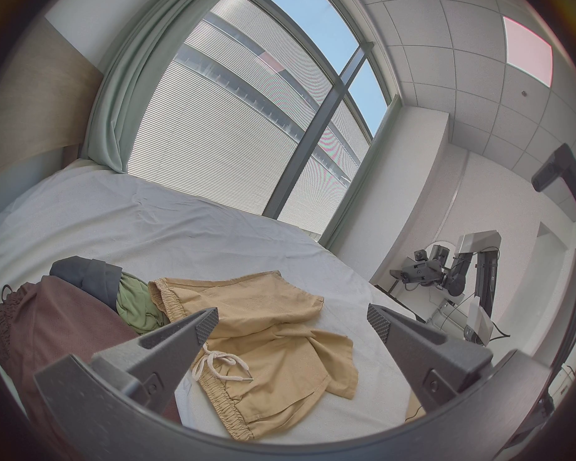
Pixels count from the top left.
Q1. Using depth, how far is point (x=256, y=319) from point (x=235, y=149) in meters? Number only.
A1. 1.23

Q2. depth of point (x=336, y=170)
Use meters. Number only.
A2. 1.90

Q3. How much farther off is point (x=415, y=117) than point (x=161, y=187) in meters? Number only.
A3. 0.88

Q4. Length of the straight line joining point (x=415, y=117) and point (x=398, y=294) in meters? Number only.
A4. 2.75

Q5. which is deeper point (x=398, y=294) or point (x=253, y=188)
A5. point (x=398, y=294)

